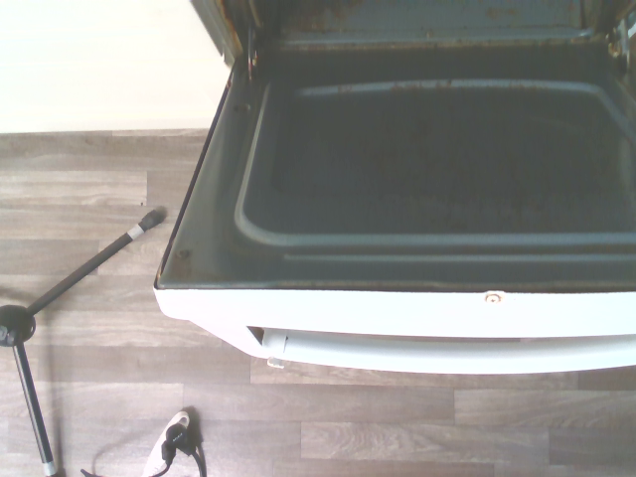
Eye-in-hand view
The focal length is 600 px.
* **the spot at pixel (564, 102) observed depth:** 53.5 cm
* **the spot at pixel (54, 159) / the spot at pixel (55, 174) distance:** 3.0 cm
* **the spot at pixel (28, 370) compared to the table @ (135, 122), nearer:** not in the image
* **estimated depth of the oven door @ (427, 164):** 49.1 cm
